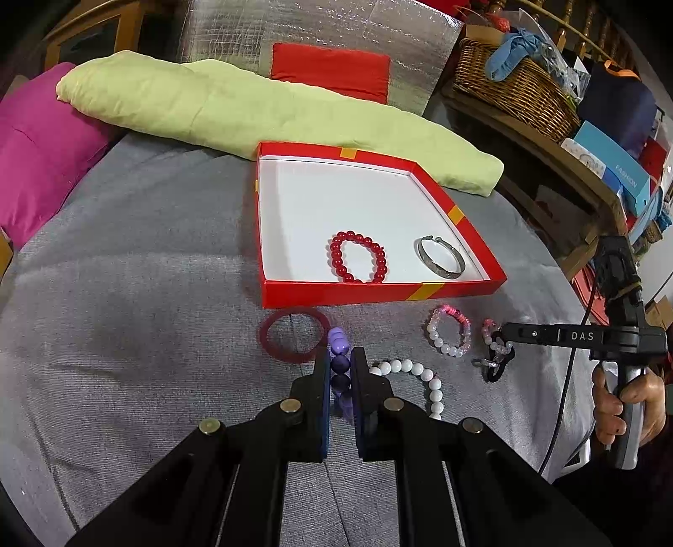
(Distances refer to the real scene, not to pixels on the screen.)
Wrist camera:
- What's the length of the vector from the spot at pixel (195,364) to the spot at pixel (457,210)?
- approximately 353 mm
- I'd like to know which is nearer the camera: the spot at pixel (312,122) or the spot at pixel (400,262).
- the spot at pixel (400,262)
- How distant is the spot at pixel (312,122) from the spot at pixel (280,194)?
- approximately 164 mm
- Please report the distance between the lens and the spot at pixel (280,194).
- approximately 279 mm
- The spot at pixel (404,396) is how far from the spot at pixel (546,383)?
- approximately 196 mm
